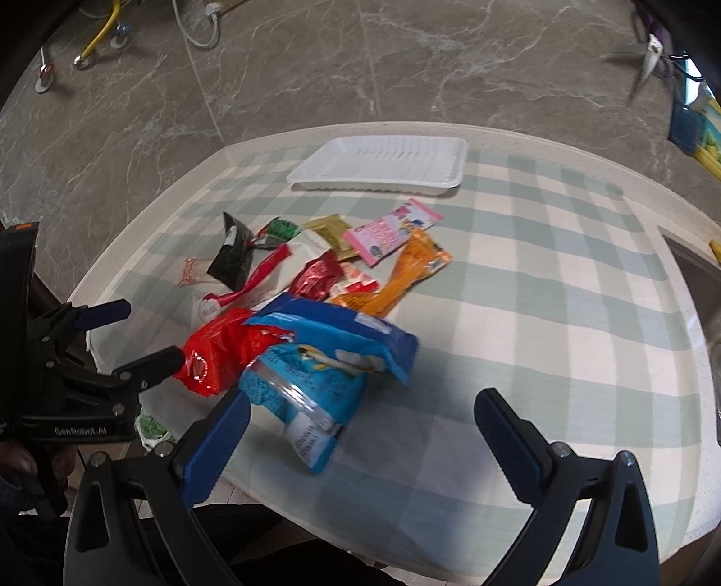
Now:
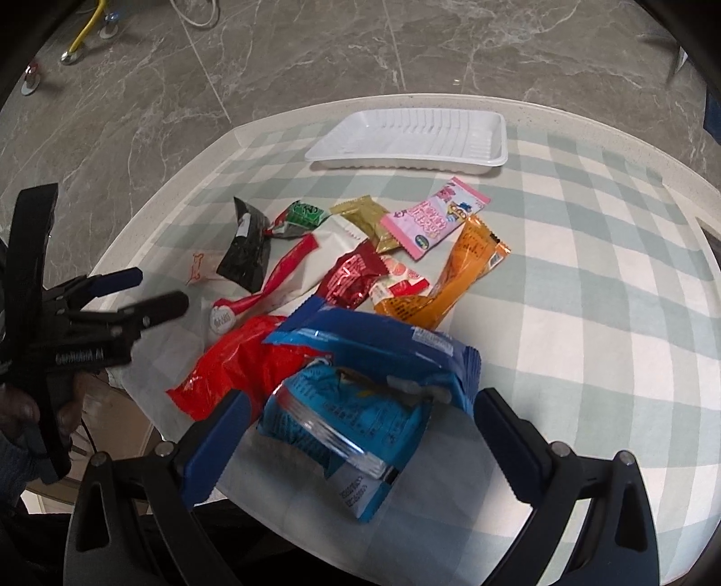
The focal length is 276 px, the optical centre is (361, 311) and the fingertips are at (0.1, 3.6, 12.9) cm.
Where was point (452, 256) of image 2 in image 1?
[398, 262]
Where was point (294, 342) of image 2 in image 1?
[265, 323]
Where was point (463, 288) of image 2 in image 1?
[405, 286]
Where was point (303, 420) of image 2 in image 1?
[268, 379]
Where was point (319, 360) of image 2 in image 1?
[285, 338]
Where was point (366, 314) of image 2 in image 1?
[323, 303]
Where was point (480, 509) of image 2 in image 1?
[419, 469]
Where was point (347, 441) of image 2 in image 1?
[300, 395]
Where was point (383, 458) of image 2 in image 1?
[331, 413]
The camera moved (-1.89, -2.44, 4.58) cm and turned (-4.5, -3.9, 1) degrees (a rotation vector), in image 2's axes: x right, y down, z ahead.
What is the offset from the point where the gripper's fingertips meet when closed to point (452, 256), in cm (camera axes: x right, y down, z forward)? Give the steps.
In image 1: (398, 262)
Lens distortion: too large to triangulate
Estimated depth ~ 19.6 cm
Right of the camera ~ 6.8 cm
Down from the camera ~ -4.1 cm
Offset = (right, down, depth) - fingertips = (6.8, -4.1, 19.6) - (0.1, 3.6, 12.9) = (6.7, -7.7, 6.7) cm
Between the fingers? no
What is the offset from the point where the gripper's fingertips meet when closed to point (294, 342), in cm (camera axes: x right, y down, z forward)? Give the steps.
In image 1: (265, 323)
Lens distortion: small
With the camera's turn undone = (265, 323) rotated by (4.5, 3.9, -1) degrees = (286, 303)
Parallax in y = 303 - 342 = -39 px
Pixels from centre = 303 - 311 = -8 px
Depth = (focal length * move down - pixels from centre * move ahead) / parallax = (276 * (-2.44) - (-8) * 4.58) / (-39) = (-673.44 - (-36.64)) / (-39) = -636.8 / (-39) = 16.3 cm
Right of the camera ~ -4.1 cm
Down from the camera ~ 1.9 cm
Offset = (right, down, depth) - fingertips = (-4.1, 1.9, 16.3) - (0.1, 3.6, 12.9) = (-4.2, -1.7, 3.4) cm
Between the fingers? no
